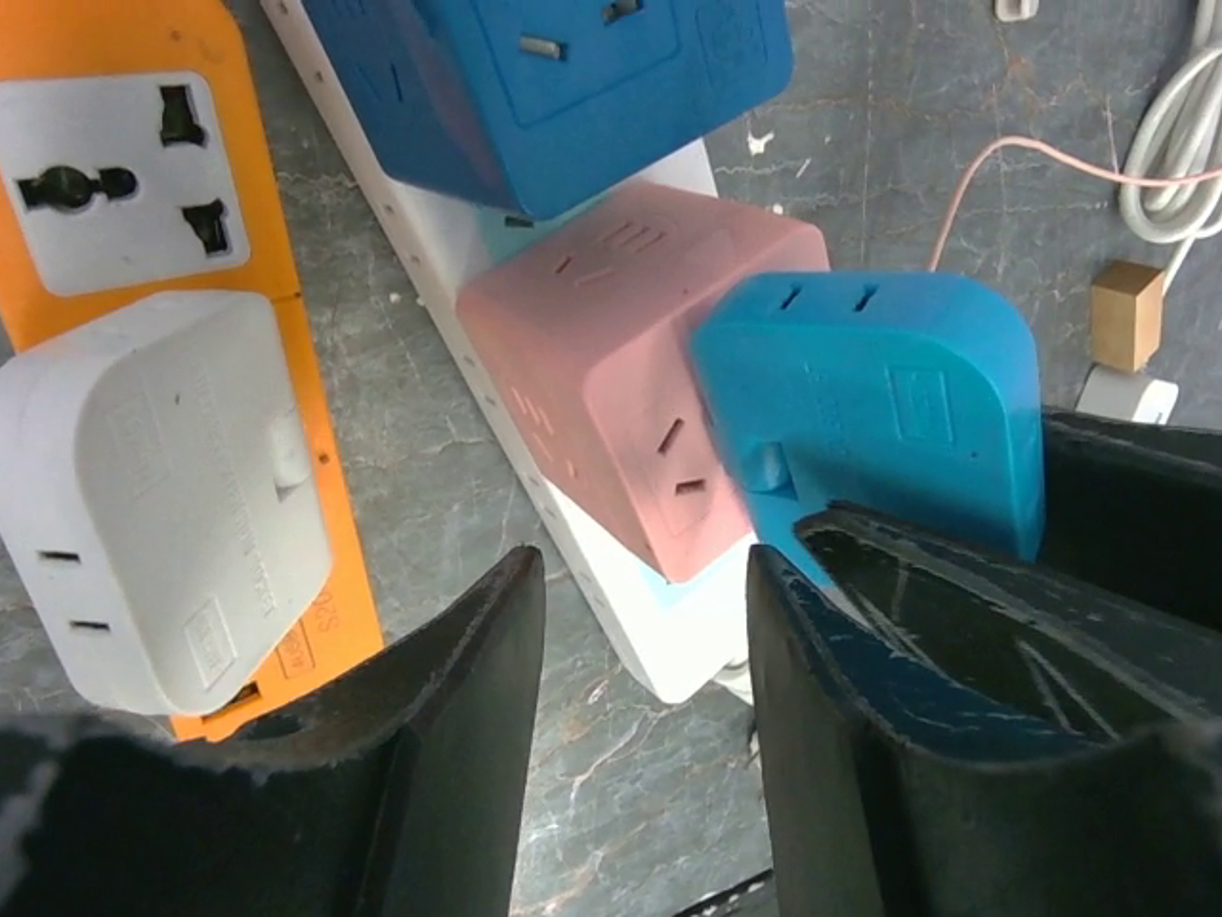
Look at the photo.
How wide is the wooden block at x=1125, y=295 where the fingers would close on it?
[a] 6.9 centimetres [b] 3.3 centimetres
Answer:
b
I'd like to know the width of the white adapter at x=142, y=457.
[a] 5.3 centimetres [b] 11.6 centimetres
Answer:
a
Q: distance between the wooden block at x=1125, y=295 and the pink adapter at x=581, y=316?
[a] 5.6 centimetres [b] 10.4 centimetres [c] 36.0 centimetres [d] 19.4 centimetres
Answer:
c
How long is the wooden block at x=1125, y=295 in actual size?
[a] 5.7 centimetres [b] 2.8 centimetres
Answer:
a
